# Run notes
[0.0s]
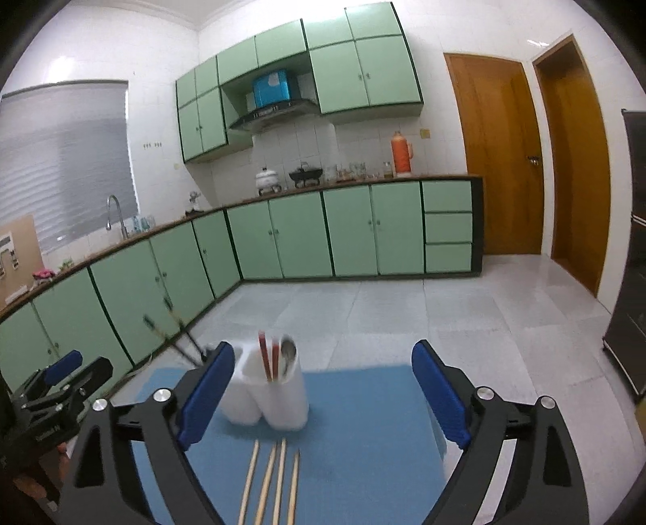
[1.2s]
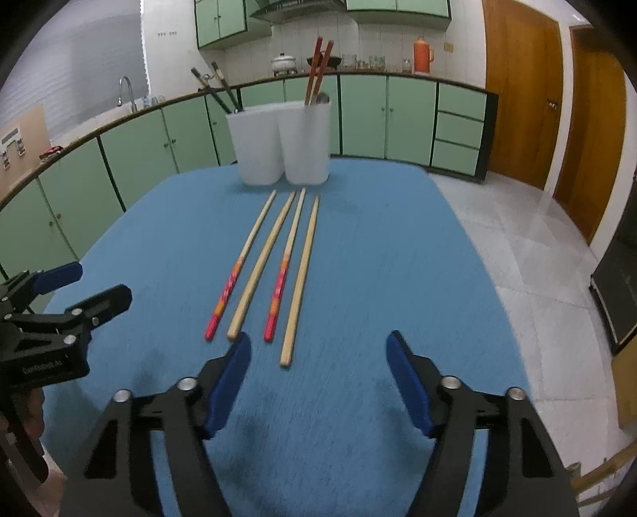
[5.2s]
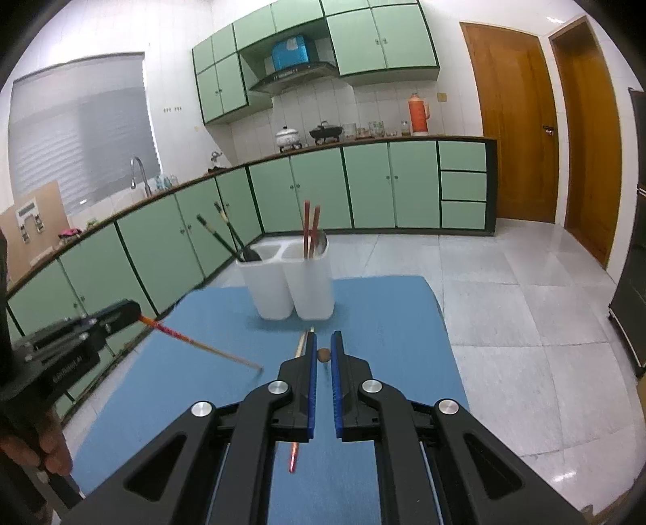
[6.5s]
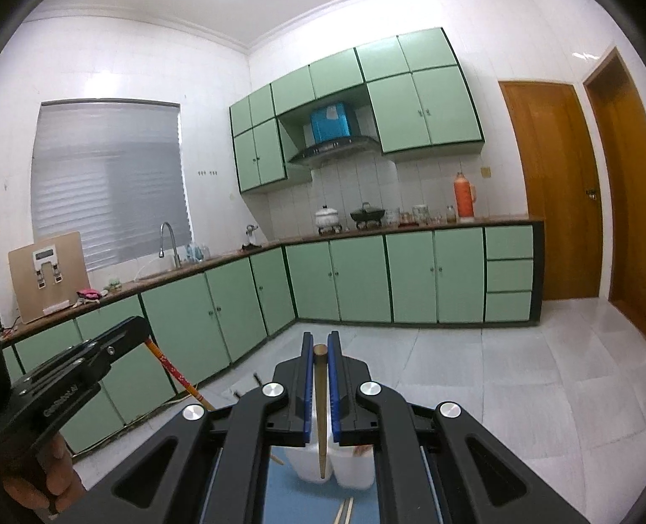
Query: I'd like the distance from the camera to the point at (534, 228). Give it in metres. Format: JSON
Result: {"estimate_m": 1.26}
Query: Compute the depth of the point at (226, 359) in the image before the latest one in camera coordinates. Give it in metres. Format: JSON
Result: {"estimate_m": 0.36}
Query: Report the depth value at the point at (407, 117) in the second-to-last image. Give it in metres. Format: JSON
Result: {"estimate_m": 1.82}
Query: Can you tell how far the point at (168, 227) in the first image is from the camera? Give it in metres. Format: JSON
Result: {"estimate_m": 1.46}
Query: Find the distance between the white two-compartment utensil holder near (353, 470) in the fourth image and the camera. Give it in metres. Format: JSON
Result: {"estimate_m": 0.28}
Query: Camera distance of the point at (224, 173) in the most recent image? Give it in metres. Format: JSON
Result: {"estimate_m": 2.38}
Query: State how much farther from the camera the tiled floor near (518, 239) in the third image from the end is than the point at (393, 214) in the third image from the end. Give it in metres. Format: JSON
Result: {"estimate_m": 0.76}
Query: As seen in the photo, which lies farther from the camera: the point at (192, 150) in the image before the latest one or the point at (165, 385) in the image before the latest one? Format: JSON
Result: {"estimate": "point at (192, 150) in the image before the latest one"}
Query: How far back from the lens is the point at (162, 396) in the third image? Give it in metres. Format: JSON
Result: {"estimate_m": 0.30}
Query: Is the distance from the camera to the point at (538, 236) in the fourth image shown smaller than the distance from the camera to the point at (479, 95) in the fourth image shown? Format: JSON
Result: {"estimate": true}
